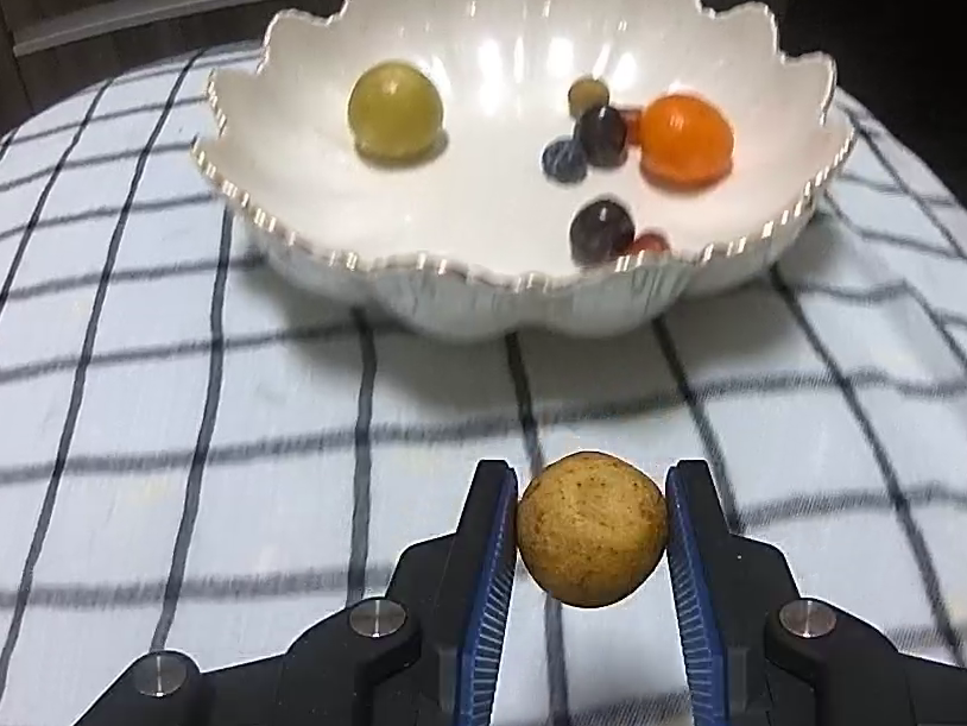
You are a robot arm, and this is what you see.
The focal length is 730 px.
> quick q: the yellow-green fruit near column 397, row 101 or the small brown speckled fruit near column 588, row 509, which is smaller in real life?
The small brown speckled fruit
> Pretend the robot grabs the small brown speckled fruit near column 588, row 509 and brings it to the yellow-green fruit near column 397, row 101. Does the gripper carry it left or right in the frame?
Left
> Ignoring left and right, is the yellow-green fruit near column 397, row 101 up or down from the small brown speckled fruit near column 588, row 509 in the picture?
Up
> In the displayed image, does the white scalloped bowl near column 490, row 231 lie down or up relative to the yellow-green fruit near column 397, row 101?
Down
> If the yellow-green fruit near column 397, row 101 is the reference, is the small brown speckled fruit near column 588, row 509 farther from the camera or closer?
Closer
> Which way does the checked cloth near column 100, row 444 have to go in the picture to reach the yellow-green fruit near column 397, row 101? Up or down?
Up
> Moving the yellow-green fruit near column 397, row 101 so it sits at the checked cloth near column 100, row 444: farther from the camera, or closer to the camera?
Closer
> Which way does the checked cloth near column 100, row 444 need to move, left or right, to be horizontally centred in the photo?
Right
